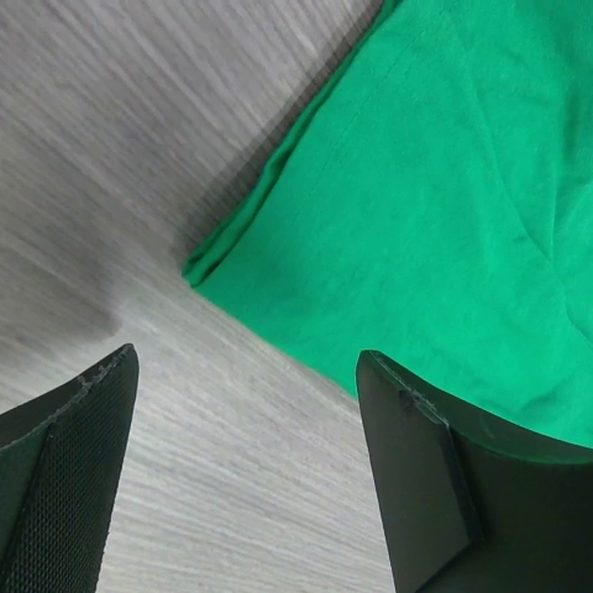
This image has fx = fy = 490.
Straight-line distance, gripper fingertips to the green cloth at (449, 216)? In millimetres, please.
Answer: Approximately 120 mm.
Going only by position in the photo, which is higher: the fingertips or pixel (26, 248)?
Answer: Pixel (26, 248).
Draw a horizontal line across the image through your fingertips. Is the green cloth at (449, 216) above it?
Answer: Yes.
